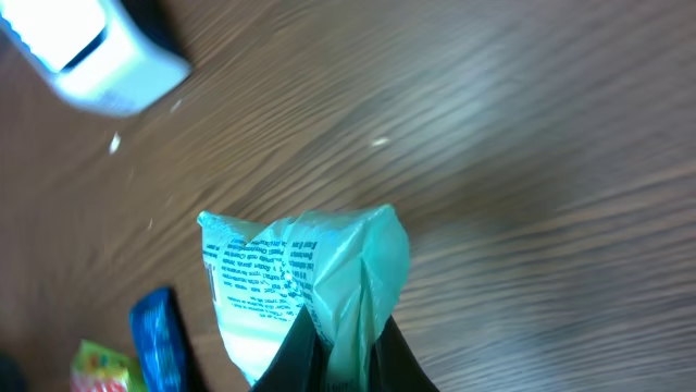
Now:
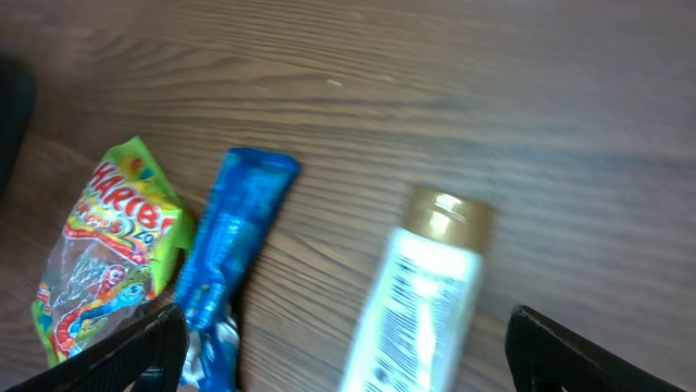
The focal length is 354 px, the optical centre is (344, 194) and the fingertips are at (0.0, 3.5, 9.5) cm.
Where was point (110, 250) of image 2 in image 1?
out of view
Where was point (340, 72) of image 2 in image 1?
[147, 217]
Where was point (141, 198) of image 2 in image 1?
[103, 381]
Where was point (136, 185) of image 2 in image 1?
[98, 374]
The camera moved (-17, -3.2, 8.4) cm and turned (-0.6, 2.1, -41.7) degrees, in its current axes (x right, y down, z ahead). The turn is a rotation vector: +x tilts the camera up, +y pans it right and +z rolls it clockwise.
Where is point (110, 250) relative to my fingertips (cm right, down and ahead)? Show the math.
Match in image 1: out of view, so can't triangulate
Estimated depth ≈ 27.5 cm
Right of the camera ≈ -18.4 cm
Down from the camera ≈ 4.5 cm
From the fingertips = (right, down, depth) - fingertips = (-18.4, 4.5, 27.5) - (0.0, 3.5, 9.5) = (-18.4, 1.0, 18.0) cm
Between the fingers? no
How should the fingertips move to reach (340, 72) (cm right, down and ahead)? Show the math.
Match in image 1: (147, 217)
Lens distortion: small
With the camera's turn undone = (147, 217) rotated by (0.6, -2.1, 41.7) degrees = (167, 70)
Parallax in x = 167 - 340 = -173 px
Pixels from centre = 167 - 344 = -177 px
Depth = (focal length × move right - pixels from centre × move ahead) / parallax = (354 × (-17) - (-177) × 8.4) / (-173) = (-6018 - (-1486.8)) / (-173) = -4531.2 / (-173) = 26.2 cm
Right of the camera = (x - centre x) × depth / focal length = (340 - 344) × 26.2 / 354 = -0.3 cm
Down from the camera = (y - centre y) × depth / focal length = (72 - 194) × 26.2 / 354 = -9.0 cm
From the fingertips = (right, down, depth) - fingertips = (-0.3, -9.0, 26.2) - (0.0, 3.5, 9.5) = (-0.3, -12.5, 16.7) cm
Between the fingers? no
